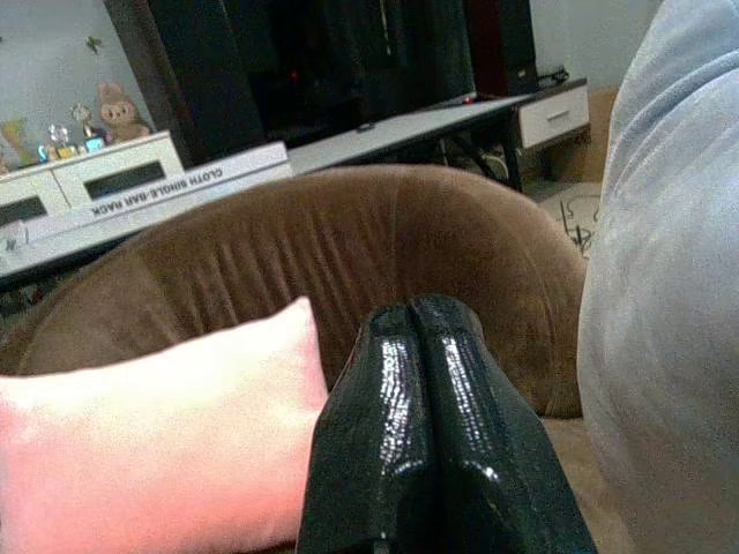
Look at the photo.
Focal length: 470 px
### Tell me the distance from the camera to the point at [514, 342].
620 mm.

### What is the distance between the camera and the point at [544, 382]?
618 mm.

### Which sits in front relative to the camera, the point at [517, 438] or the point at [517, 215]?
The point at [517, 438].

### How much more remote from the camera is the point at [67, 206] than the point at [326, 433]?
1308 mm.

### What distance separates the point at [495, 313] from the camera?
634 mm.

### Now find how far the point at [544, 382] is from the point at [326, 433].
610 mm.

